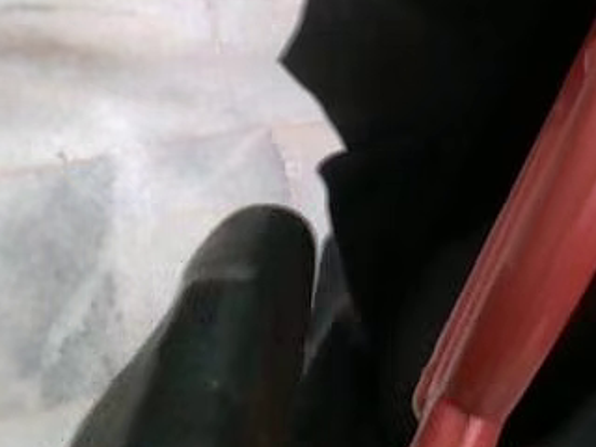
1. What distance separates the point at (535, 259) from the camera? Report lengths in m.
Estimated at 0.079 m.
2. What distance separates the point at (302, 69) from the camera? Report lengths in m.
Estimated at 0.183 m.
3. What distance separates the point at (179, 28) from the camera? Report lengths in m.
Estimated at 0.929 m.
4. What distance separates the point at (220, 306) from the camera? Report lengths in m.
Estimated at 0.077 m.
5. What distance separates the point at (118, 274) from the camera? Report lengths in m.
Estimated at 0.811 m.
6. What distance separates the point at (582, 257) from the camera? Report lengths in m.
Estimated at 0.078 m.
